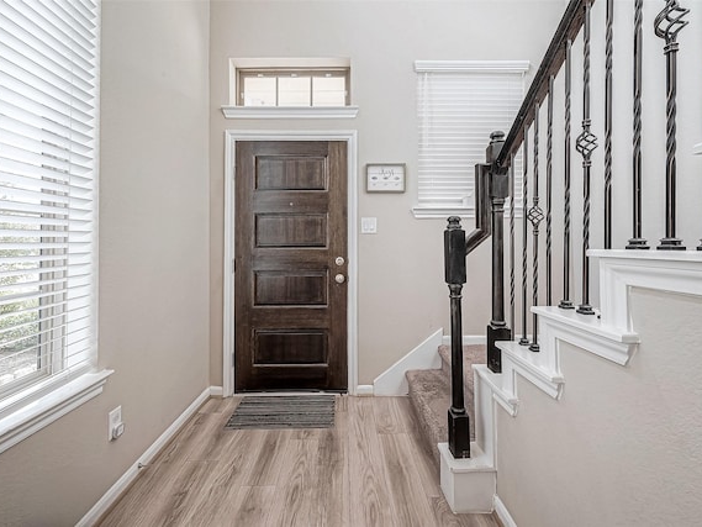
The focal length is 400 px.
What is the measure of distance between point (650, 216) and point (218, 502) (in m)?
2.79

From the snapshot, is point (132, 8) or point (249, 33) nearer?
point (132, 8)

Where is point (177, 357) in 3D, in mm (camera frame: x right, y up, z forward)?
(-1044, -564, 2417)

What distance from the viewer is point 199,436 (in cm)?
235

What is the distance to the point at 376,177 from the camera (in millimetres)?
2959

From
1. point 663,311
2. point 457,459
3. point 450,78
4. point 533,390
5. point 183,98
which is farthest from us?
point 450,78

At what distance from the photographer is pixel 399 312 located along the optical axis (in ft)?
9.79

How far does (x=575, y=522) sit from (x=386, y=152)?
2.47 m

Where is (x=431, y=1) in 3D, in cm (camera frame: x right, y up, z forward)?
(60, 195, 296)

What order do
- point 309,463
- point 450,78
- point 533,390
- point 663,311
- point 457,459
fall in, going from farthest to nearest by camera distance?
point 450,78 → point 309,463 → point 457,459 → point 533,390 → point 663,311

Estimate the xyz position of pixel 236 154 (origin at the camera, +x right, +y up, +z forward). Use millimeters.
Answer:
(-860, 816, 3011)

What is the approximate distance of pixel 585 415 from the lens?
40.6 inches

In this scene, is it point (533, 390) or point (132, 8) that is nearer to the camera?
point (533, 390)

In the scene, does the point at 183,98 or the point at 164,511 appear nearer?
the point at 164,511

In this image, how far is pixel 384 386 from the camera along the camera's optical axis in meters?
2.96

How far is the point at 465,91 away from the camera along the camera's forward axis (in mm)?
2975

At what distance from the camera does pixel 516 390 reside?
1422 millimetres

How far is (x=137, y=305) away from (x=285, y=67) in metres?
2.14

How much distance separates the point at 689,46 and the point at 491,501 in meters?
2.55

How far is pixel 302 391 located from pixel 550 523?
6.73 feet

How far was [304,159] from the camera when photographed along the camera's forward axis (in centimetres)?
299

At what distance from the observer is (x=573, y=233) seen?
2.92 metres

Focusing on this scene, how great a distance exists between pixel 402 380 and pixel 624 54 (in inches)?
104
